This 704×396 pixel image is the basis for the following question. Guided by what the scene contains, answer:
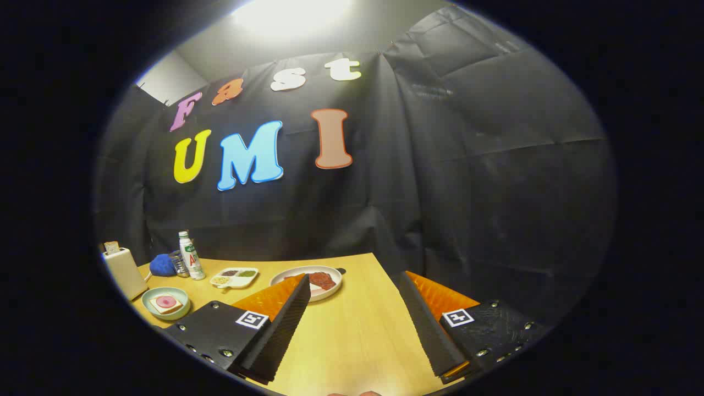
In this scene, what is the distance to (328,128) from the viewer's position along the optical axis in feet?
2.049

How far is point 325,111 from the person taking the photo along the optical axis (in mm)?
622

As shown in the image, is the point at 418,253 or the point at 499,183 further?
the point at 418,253

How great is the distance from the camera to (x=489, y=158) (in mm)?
519

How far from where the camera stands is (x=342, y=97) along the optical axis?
0.624m

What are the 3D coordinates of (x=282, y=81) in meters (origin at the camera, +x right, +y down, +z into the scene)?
(-0.362, -0.683, 0.608)

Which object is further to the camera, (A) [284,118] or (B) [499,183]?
(A) [284,118]

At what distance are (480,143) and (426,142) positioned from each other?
0.747 feet

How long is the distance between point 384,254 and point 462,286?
36.0cm

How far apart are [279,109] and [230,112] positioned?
0.289m

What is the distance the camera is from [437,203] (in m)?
0.607

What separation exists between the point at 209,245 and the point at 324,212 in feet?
1.856

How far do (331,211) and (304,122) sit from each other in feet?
1.351

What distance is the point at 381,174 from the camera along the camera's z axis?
0.640 m

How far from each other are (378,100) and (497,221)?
0.681m

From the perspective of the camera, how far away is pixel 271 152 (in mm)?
605

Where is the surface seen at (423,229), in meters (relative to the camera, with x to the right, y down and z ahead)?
(0.251, 0.107, 0.652)

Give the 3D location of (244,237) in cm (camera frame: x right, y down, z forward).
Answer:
(-43.9, 14.3, 59.2)

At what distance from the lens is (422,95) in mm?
529

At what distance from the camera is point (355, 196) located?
638 mm
